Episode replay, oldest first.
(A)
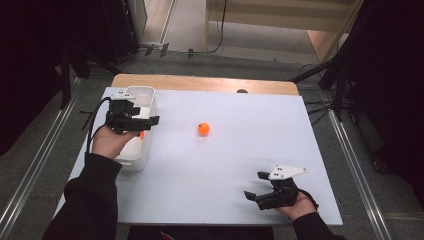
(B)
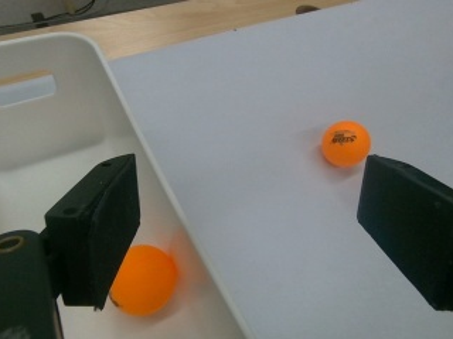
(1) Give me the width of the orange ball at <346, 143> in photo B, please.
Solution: 1.6 inches
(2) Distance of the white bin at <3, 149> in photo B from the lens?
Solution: 8.6 inches
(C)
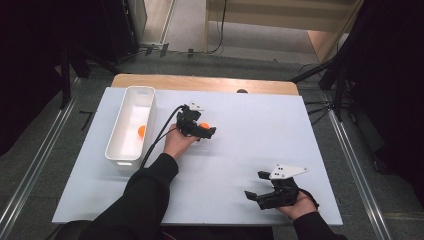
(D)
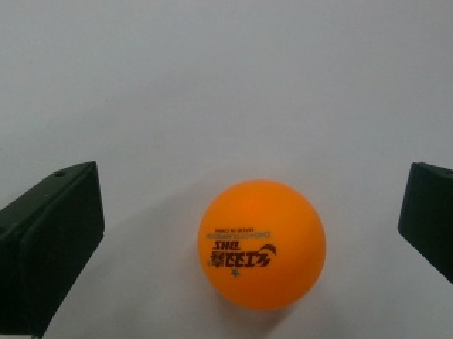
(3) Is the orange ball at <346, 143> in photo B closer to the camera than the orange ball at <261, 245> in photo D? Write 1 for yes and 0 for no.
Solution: 0
